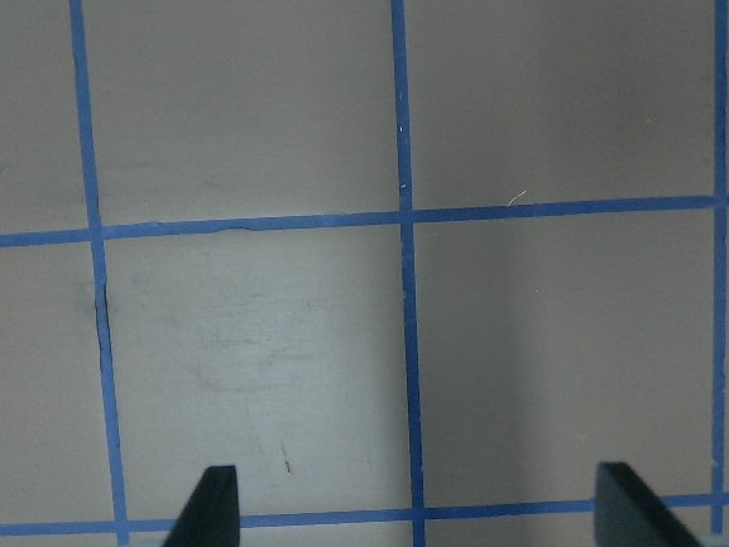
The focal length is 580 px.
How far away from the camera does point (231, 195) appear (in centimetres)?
44.8

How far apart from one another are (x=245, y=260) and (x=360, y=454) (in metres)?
0.18

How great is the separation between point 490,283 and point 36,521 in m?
0.41

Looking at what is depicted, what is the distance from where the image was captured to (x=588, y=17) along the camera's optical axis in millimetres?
430

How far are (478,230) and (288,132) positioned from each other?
0.535 feet

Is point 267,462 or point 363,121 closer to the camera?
point 363,121

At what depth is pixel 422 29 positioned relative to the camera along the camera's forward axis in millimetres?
433

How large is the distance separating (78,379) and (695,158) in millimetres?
508

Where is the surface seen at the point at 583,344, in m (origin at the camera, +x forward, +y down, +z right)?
(0.456, 0.055, 0.171)

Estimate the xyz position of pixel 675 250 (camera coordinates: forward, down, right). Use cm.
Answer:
(44.7, -1.7, 23.9)

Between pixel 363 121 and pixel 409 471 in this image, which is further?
pixel 409 471

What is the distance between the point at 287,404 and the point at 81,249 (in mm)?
201

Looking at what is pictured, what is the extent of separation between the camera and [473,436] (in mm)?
465

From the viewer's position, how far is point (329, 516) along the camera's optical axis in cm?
47.4

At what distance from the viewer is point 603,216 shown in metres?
0.45

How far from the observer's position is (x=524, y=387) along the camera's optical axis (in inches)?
18.13

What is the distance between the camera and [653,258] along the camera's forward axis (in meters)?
0.45

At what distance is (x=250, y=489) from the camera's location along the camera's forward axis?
47.3 centimetres

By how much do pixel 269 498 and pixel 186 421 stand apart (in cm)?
9.1

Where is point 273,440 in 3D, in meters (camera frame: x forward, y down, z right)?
(0.468, 0.133, -0.072)
